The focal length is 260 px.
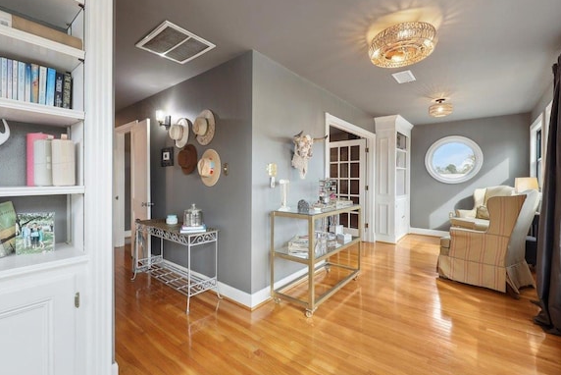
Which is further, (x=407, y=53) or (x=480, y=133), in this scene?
(x=480, y=133)

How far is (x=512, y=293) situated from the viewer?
2840 mm

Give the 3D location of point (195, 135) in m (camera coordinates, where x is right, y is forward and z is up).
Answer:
(-1.00, 3.01, 0.61)

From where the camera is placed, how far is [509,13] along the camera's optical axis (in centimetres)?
189

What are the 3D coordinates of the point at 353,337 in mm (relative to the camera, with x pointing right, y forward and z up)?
(563, 2032, -1156)

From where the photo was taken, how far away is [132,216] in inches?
148

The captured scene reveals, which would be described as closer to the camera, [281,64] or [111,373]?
[111,373]

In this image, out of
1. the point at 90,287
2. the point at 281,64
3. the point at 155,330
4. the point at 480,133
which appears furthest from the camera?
the point at 480,133

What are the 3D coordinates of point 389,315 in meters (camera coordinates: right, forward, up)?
(0.98, 2.37, -1.15)

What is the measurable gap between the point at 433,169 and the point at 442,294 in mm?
3696

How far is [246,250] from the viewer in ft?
8.19

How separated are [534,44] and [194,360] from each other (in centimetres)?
380

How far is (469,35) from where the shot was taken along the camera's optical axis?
85.8 inches

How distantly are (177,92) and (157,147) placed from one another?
87cm

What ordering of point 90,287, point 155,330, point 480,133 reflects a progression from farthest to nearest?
point 480,133
point 155,330
point 90,287

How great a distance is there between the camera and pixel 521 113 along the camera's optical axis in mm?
4885

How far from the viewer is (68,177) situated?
123 centimetres

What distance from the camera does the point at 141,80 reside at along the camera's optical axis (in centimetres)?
310

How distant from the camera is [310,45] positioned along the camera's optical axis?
2329 millimetres

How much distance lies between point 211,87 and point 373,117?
3437 millimetres

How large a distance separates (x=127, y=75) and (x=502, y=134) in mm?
6457

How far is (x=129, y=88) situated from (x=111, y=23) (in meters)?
2.42

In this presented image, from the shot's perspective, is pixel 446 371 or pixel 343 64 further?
pixel 343 64
